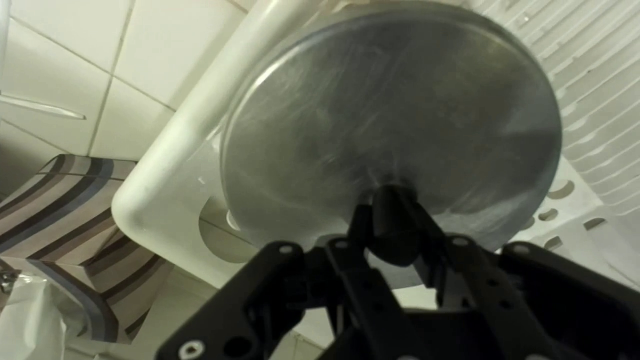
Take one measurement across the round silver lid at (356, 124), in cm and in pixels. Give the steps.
True size ~ 13.5 cm
Edges: (226, 123), (560, 127)
Size in the image = sqrt((560 - 226)**2 + (127 - 123)**2) = 334 px
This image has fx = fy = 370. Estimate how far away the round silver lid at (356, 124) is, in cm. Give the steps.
Distance from the camera = focal length * true size / size in the image = 370 * 13.5 / 334 = 15.0 cm
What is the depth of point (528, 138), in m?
0.149
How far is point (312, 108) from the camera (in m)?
0.144
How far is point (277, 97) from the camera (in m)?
0.143
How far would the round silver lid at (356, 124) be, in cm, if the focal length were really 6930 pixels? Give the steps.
Distance from the camera = focal length * true size / size in the image = 6930 * 13.5 / 334 = 280.1 cm
